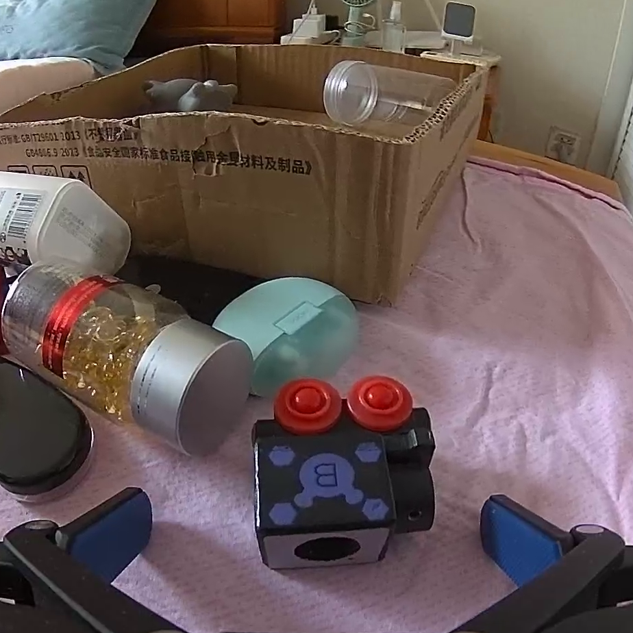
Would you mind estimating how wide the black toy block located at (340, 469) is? Approx. 47 mm
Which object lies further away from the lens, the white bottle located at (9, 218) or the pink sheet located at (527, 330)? The pink sheet
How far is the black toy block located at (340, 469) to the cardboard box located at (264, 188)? Approx. 116 mm
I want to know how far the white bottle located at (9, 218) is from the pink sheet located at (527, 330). Approx. 227 mm
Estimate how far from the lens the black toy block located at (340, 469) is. Approx. 130 mm
